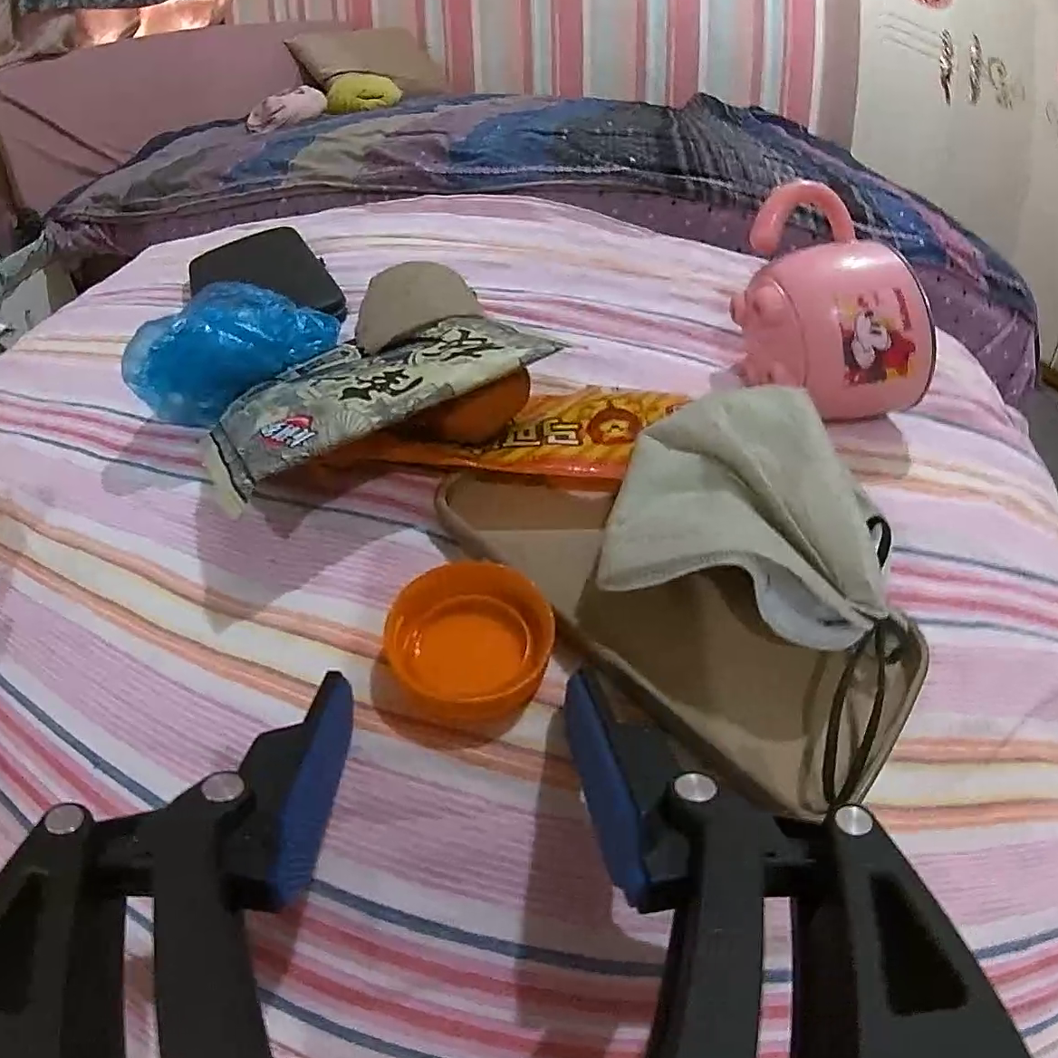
For the log: distance between the black flat case seen at (265, 268) and the orange wrapper seen at (581, 444)? (in centimetres) Around 23.3 cm, point to point.
Depth-wise, the pink pig-shaped cup or the brown bag seen at (726, 666): which comes first? The nearer one is the brown bag.
will need to grip the orange plastic cap, how wide is it
(in centimetres) I'd say 3.9 cm.
Compute the depth of the orange wrapper in camera coordinates. (in centimetres) Close to 17.3 cm.
How far from the crumpled blue plastic bag seen at (222, 349) is the grey snack packet seen at (363, 389)? (in centimetres) It comes to 7.2 cm.
